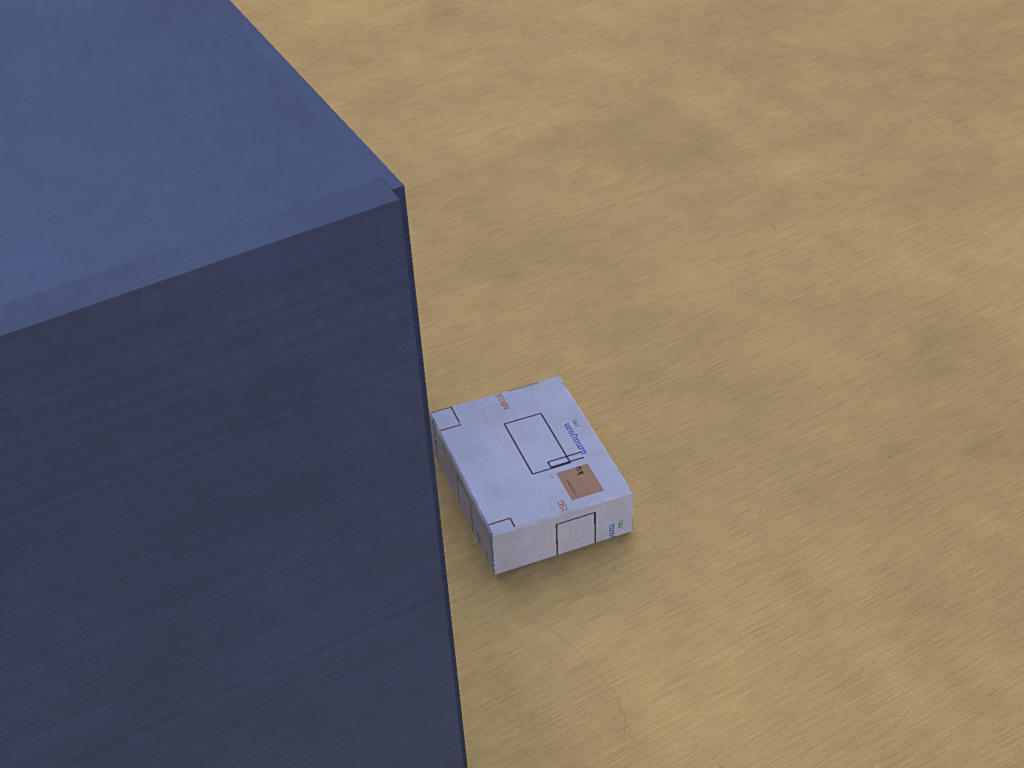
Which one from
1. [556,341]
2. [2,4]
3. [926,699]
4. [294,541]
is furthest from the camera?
[556,341]

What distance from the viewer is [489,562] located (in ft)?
1.73

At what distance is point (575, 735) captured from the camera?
1.551 ft

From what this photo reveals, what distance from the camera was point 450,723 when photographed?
17.02 inches

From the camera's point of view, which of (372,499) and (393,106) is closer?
(372,499)

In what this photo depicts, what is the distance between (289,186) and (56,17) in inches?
4.40

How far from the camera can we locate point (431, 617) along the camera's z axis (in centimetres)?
39.8

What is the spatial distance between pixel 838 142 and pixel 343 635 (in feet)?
1.49

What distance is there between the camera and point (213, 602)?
351 millimetres

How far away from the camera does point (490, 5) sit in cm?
86.7

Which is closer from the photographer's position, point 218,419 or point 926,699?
point 218,419

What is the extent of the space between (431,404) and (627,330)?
0.10 metres

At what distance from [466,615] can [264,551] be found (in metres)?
0.17

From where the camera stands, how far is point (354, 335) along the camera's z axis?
1.064 ft

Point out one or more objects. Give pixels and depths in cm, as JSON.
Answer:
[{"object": "box", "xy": [530, 474], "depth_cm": 53.4}]

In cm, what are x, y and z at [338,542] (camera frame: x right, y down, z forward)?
(-4.4, 4.0, 36.1)

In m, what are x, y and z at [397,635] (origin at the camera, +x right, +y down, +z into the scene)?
(-0.032, 0.069, 0.395)

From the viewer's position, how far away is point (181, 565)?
13.32 inches
